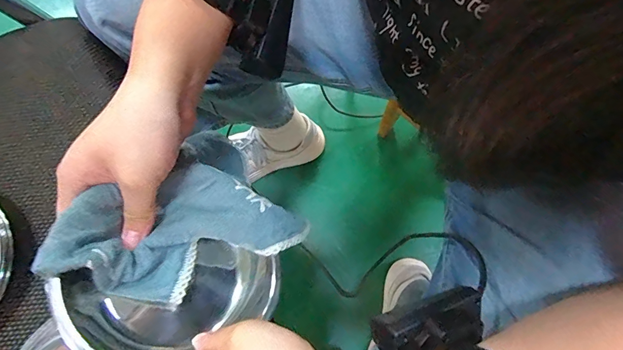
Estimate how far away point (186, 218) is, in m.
0.217
